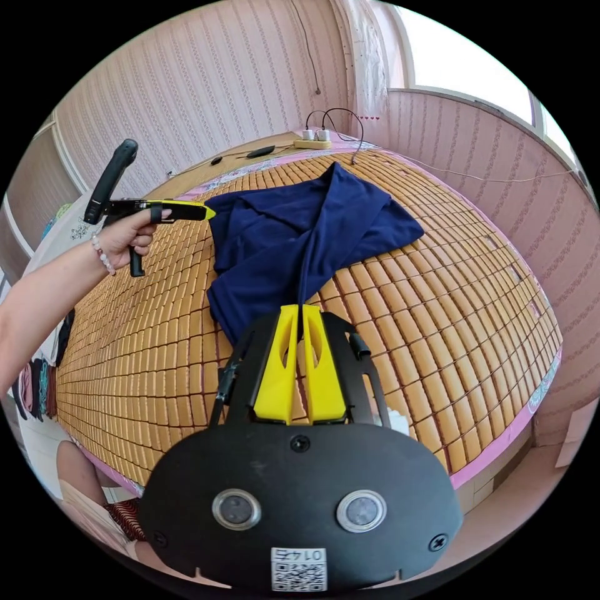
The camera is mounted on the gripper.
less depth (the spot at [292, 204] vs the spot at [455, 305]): spot at [455, 305]
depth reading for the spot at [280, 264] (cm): 18.9
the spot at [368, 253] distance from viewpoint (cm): 20.7
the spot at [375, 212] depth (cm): 21.2
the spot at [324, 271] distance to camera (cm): 19.8
